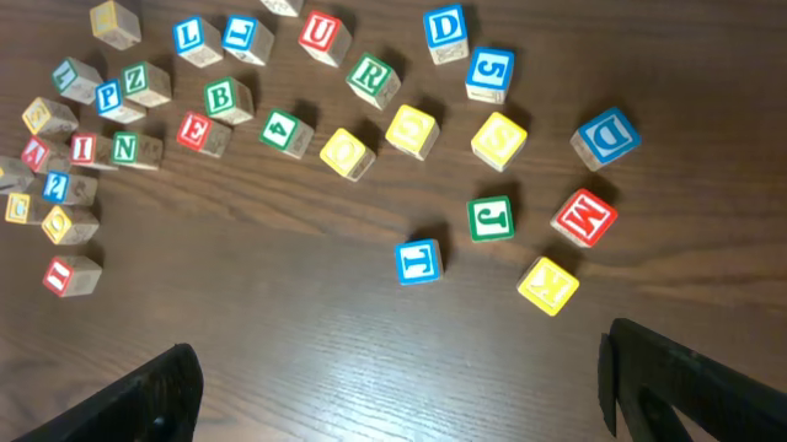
Question: To line the green-R wooden cube at 288,134 up horizontally with the yellow block at 501,136 in the image, which way should it slide, right or left?
Answer: Right

Question: Would nudging the green-R wooden cube at 288,134 rightward in the camera's view give it more room from the blue-lettered cube at 605,139?
Answer: No

Question: Relative to the blue-lettered cube at 605,139, is steering to the right a move toward or away from it?
Answer: Toward

